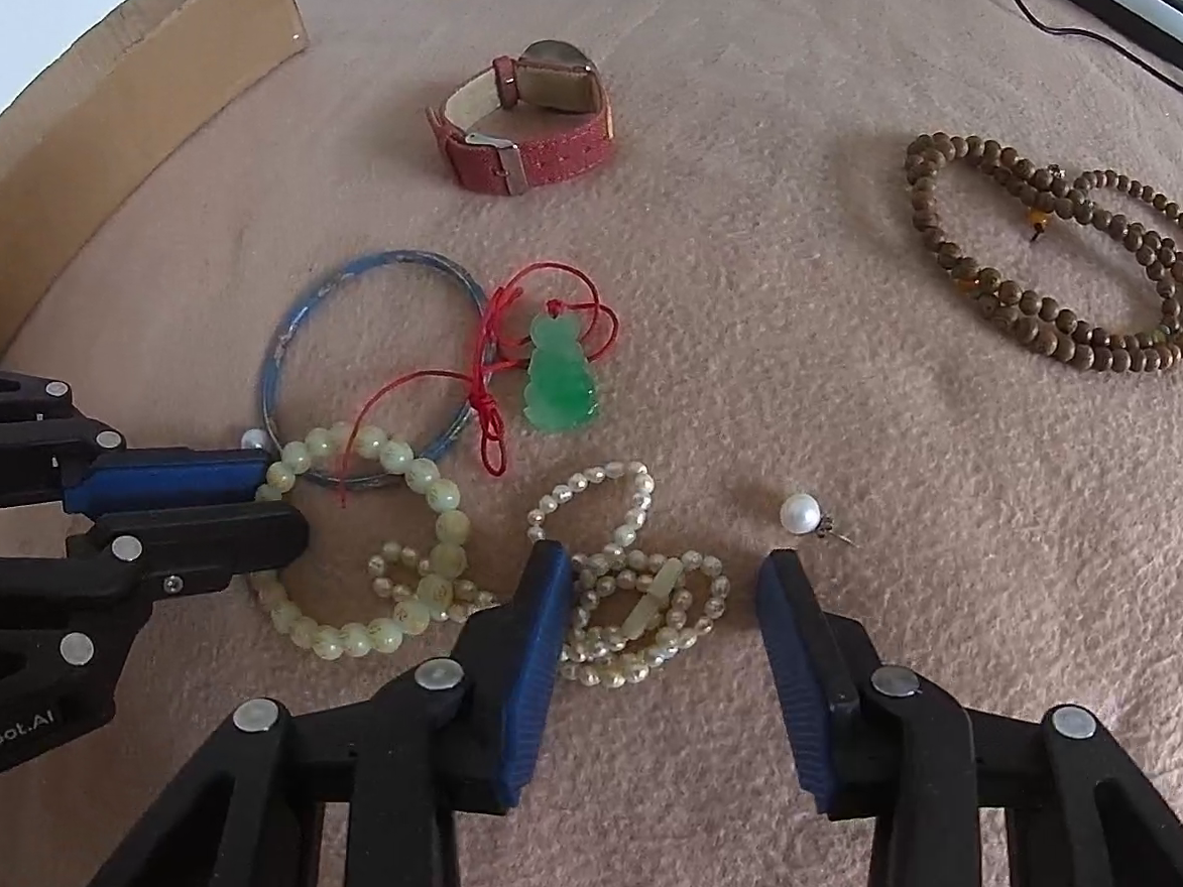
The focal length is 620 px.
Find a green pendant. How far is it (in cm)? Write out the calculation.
Location: (560, 396)
Opposite edges: (528, 372), (590, 372)
Size in the image = 590 - 528 = 62 px
Physical size: about 1.5 cm
Depth = focal length * physical size / size in the image = 620 * 1.5 / 62 = 15.0 cm
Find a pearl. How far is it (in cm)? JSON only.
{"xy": [801, 510], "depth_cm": 12.5}
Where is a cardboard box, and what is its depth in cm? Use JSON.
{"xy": [196, 37], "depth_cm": 18.9}
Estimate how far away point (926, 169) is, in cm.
16.5
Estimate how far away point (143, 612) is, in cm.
8.5
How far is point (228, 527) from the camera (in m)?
0.11
